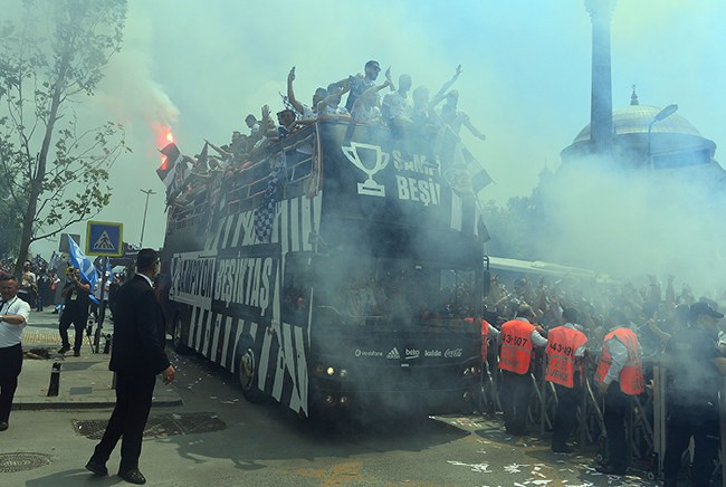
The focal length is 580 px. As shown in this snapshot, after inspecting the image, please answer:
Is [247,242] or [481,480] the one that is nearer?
[481,480]

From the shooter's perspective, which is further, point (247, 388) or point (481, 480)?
point (247, 388)

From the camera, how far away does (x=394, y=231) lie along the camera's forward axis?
6.46 meters

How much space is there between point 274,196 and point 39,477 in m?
4.05

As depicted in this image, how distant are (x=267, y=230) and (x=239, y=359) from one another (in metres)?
2.14

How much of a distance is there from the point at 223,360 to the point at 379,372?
3942mm

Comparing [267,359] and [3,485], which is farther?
[267,359]

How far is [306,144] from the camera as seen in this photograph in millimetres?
6840

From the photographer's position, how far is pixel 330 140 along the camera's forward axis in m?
6.40

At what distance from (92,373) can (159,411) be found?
120 inches

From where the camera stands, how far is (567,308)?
23.1 ft

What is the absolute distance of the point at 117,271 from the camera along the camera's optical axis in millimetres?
32438

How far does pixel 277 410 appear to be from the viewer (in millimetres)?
7934

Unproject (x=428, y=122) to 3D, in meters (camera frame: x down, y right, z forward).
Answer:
(-1.46, 0.79, 6.93)

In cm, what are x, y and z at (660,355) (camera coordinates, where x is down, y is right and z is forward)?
(115, 305, 590)

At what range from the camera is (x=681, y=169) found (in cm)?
1414

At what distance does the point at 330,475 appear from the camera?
5.27m

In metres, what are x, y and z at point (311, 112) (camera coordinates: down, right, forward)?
(-1.73, -0.68, 7.59)

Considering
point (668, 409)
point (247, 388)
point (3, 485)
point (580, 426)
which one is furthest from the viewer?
point (247, 388)

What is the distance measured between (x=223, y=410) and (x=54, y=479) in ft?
10.2

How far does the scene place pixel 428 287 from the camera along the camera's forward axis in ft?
22.0

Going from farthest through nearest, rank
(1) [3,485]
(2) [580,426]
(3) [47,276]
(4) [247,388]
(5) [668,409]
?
(3) [47,276]
(4) [247,388]
(2) [580,426]
(5) [668,409]
(1) [3,485]

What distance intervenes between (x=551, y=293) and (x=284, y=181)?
6.43m
